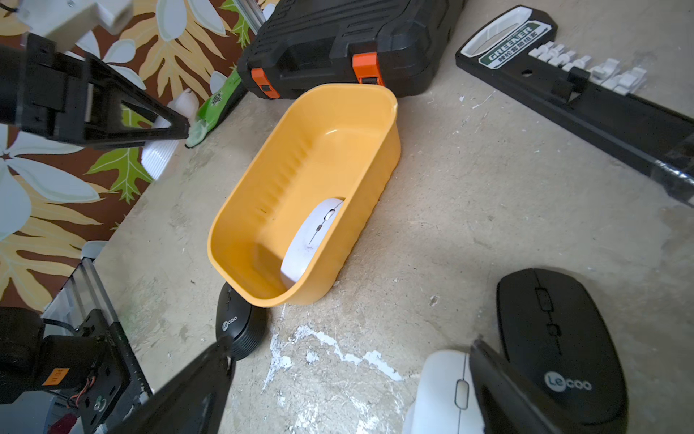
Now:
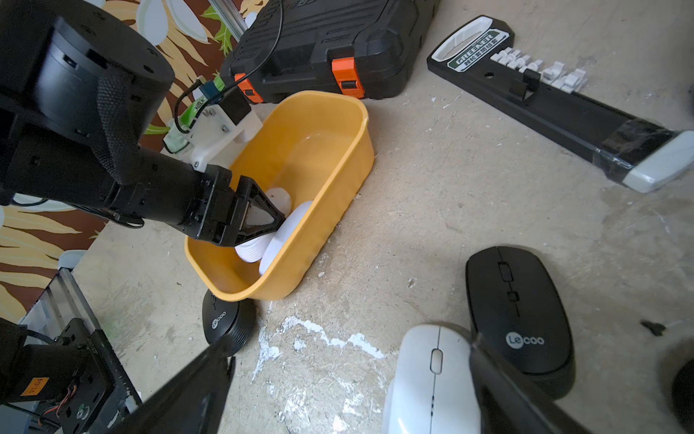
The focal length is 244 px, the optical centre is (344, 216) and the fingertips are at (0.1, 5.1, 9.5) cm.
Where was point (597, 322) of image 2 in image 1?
[654, 364]
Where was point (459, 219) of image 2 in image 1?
[489, 233]
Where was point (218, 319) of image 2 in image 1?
[229, 322]
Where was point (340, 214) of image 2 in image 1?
[364, 220]
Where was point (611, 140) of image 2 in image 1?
[676, 152]
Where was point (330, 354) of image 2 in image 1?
[344, 370]
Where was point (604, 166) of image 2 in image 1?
[666, 181]
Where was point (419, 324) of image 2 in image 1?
[443, 349]
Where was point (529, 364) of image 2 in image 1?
[573, 410]
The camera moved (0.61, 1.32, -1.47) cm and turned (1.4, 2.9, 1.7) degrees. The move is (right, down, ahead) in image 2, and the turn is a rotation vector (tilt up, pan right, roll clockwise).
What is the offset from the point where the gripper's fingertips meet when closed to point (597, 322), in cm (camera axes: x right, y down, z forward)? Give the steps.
Same point in image 1: (654, 364)
Lens distortion: small
Without the rotation = (654, 364) rotated by (-1.4, -2.9, -1.7) degrees = (632, 354)
Parallax in x = 632 - 597 = 35 px
Pixels from centre = 632 - 344 = 288 px
Depth = (focal length * move right - pixels from centre * move ahead) / parallax = (244 * 0.61 - 288 * (-1.47)) / 35 = (148.84 - (-423.36)) / 35 = 572.2 / 35 = 16.3 cm
Right of the camera: about 17.0 cm
Down from the camera: about 6.6 cm
Offset = (right, down, depth) - fingertips = (17.0, 6.6, 16.3) - (0.1, 5.1, 9.5) = (16.9, 1.5, 6.8) cm
Between the fingers? no
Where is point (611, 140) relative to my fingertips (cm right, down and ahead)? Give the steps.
Same point in image 1: (676, 152)
Lens distortion: small
Without the rotation = (676, 152) rotated by (-1.4, -2.9, -1.7) degrees = (639, 153)
Parallax in x = 639 - 611 = 28 px
Pixels from centre = 639 - 344 = 295 px
Depth = (focal length * move right - pixels from centre * move ahead) / parallax = (244 * 0.61 - 295 * (-1.47)) / 28 = (148.84 - (-433.65)) / 28 = 582.49 / 28 = 20.8 cm
Right of the camera: about 22.9 cm
Down from the camera: about -6.1 cm
Offset = (right, down, depth) - fingertips = (22.9, -6.1, 20.8) - (0.1, 5.1, 9.5) = (22.8, -11.2, 11.3) cm
Between the fingers? no
